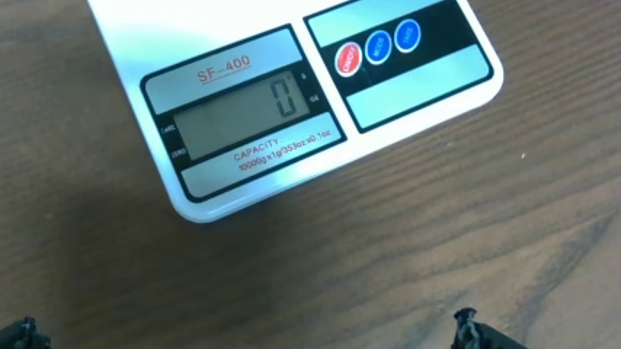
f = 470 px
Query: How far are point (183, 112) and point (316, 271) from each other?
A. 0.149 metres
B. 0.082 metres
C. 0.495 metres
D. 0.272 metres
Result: B
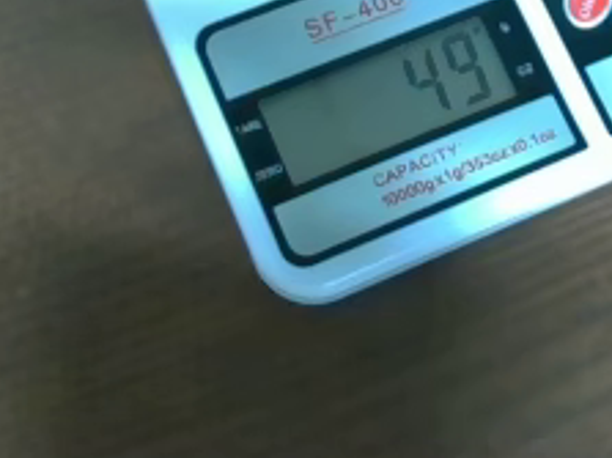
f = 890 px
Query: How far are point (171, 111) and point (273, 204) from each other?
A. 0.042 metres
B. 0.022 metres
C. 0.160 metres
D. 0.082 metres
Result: A
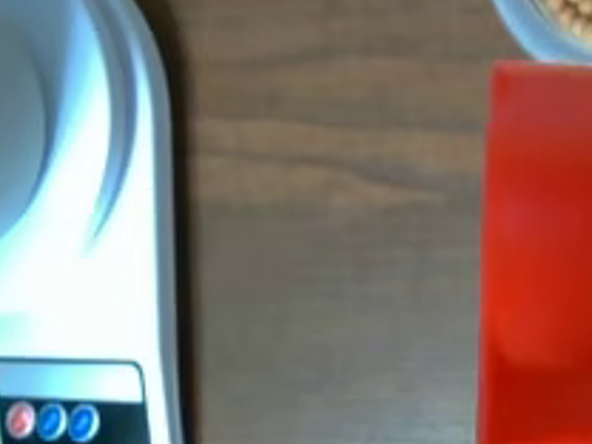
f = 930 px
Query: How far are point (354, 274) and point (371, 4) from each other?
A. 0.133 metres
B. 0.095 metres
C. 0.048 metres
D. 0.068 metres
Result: B
